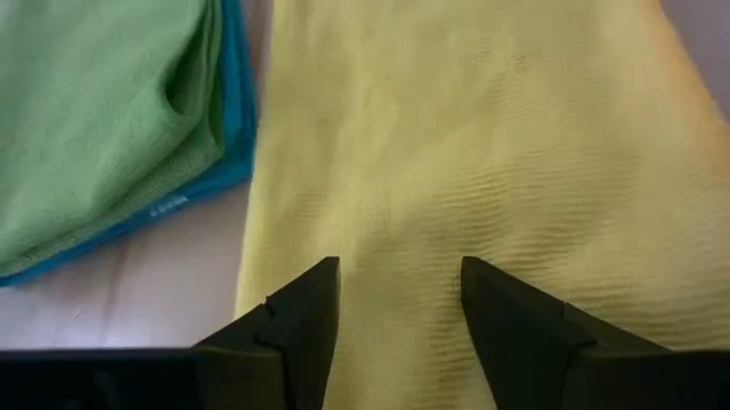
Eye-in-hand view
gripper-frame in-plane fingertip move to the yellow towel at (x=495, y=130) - right 35mm, then up 37mm
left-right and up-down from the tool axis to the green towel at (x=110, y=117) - left 125mm, then up 38mm
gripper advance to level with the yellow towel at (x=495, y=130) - 35mm
